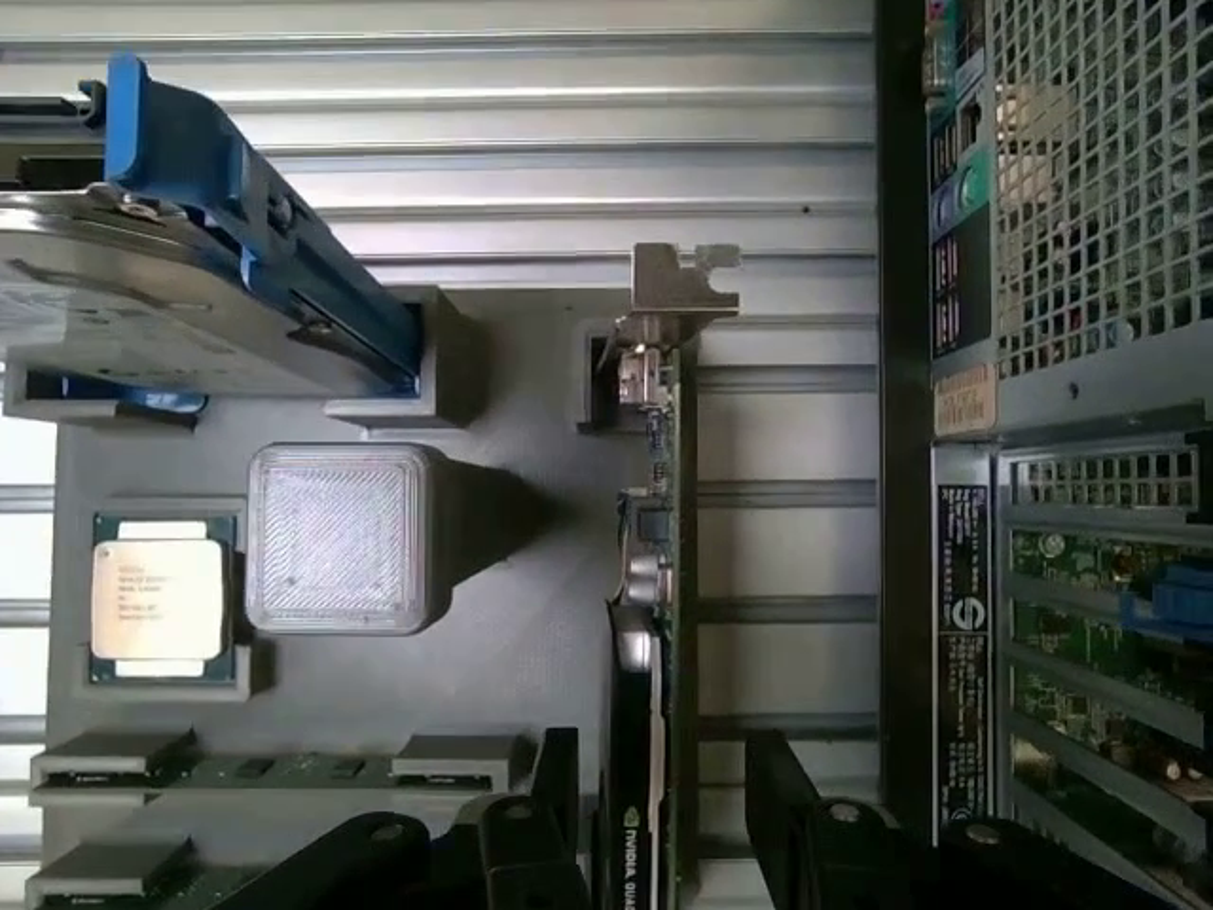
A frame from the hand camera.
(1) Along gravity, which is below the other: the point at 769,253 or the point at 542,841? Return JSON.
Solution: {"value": "point at 769,253"}
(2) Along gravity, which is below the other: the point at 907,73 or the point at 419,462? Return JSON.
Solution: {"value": "point at 907,73"}
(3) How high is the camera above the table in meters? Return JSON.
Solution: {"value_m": 0.251}
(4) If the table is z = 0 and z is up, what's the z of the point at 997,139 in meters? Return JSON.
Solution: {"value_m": 0.060}
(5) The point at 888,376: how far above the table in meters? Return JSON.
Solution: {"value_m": 0.015}
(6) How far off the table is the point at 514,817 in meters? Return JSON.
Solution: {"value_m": 0.147}
